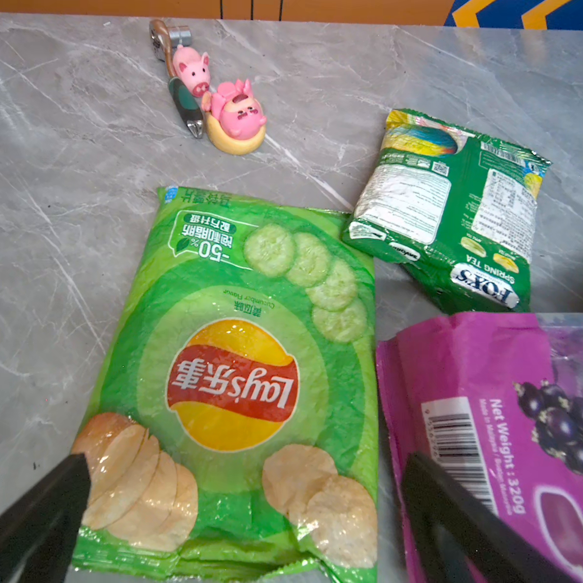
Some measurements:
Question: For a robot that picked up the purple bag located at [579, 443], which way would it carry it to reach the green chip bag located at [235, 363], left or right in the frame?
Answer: left

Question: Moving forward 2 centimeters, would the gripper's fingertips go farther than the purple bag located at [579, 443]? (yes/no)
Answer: no

